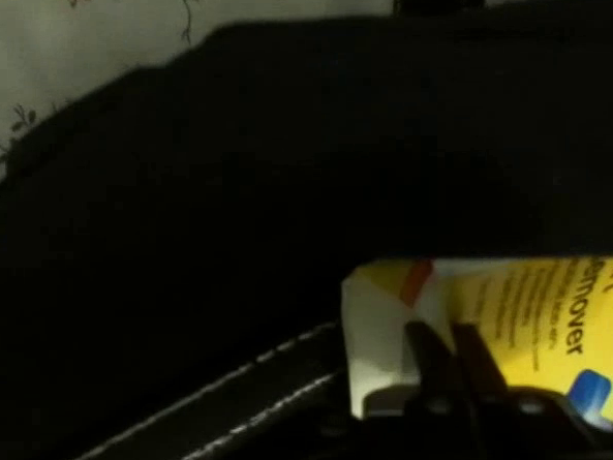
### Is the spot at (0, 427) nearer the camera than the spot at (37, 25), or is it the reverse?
The spot at (0, 427)

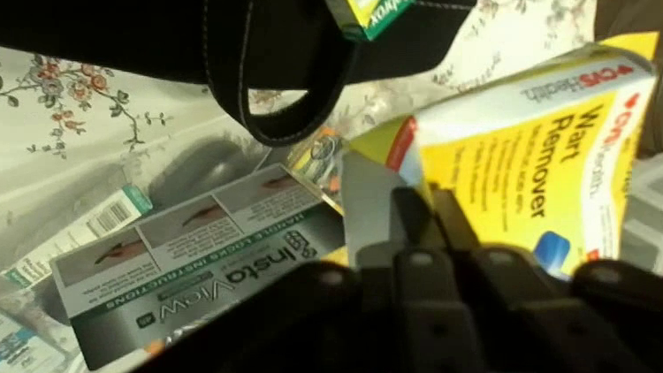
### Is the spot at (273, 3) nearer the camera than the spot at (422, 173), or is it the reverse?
The spot at (422, 173)

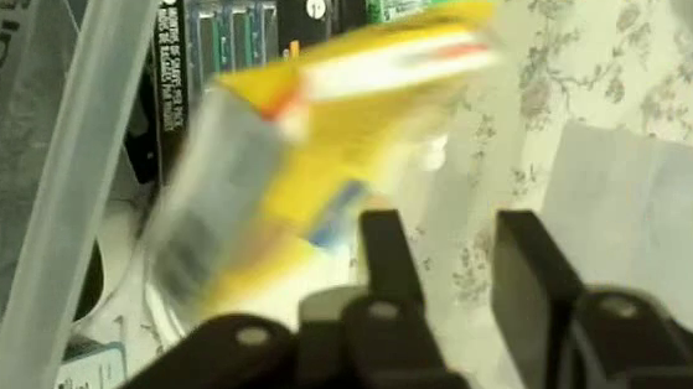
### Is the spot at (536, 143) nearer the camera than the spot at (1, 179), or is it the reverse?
The spot at (1, 179)

